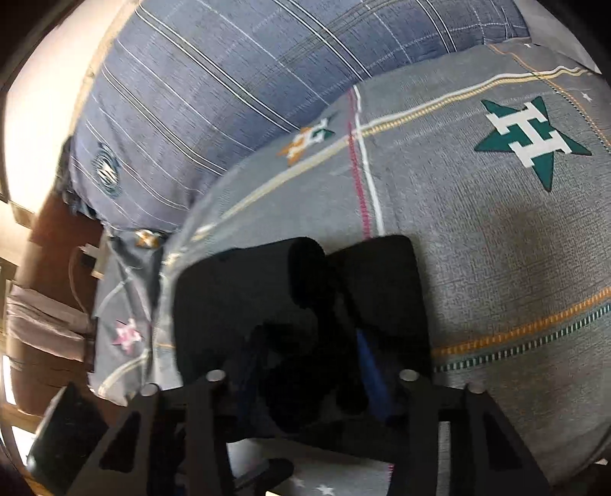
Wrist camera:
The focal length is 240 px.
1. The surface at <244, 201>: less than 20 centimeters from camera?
nope
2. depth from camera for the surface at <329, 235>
18.3 centimeters
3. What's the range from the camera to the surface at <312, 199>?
20.9 centimeters
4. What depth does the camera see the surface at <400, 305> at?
11.1 centimeters
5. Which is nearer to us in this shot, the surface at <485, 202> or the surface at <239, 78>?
the surface at <485, 202>
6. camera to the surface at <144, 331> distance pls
41.9 centimeters
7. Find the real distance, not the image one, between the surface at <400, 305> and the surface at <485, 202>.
8.8 centimeters
